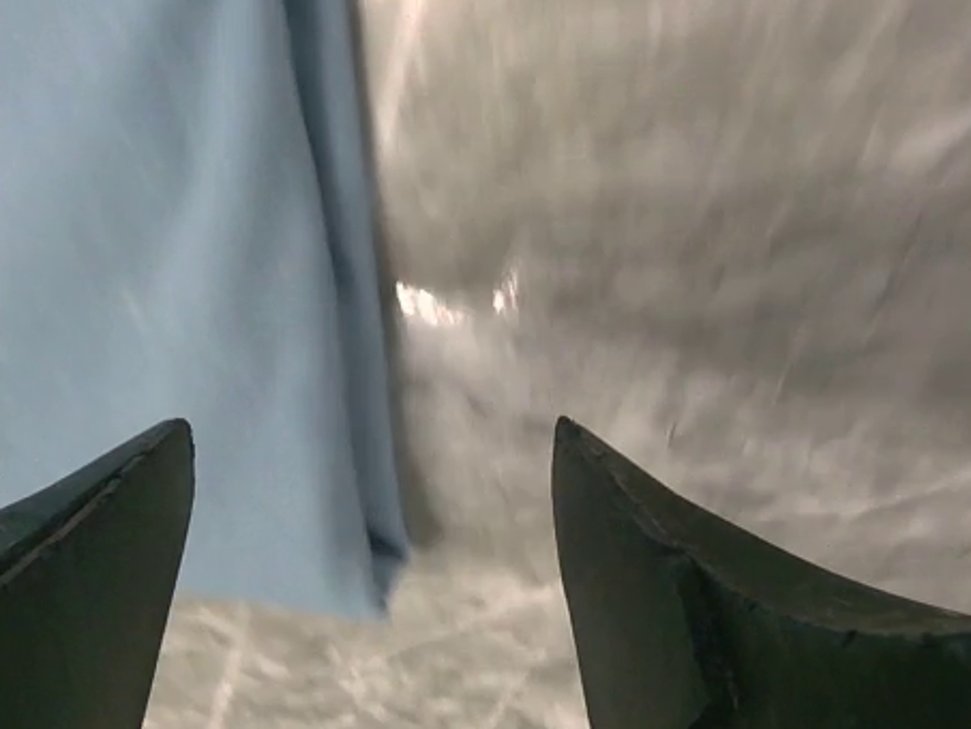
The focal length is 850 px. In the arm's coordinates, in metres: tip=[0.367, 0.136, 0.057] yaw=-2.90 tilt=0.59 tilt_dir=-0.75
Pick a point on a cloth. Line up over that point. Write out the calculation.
Cloth: at (35, 202)
Going straight down, the gripper lands at: (444, 349)
Gap right in the picture ~ -0.106 m
Gap up in the picture ~ 0.025 m
Picture right, in the arm's axes = (cos(yaw), sin(yaw)) = (cos(-2.90), sin(-2.90)) = (-0.971, -0.239)
Picture up, in the arm's axes = (-sin(yaw), cos(yaw)) = (0.239, -0.971)
Move = gap right * picture right + gap up * picture up = -0.106 * (-0.971, -0.239) + 0.025 * (0.239, -0.971) = (0.109, 0.001) m
Goal = tip + move = (0.367, 0.136) + (0.109, 0.001) = (0.476, 0.137) m
Distance to move = sqrt(0.109**2 + 0.001**2) = 0.109 m
Lined up before the move (within 0.02 m)? 0.109 >= 0.02, so no
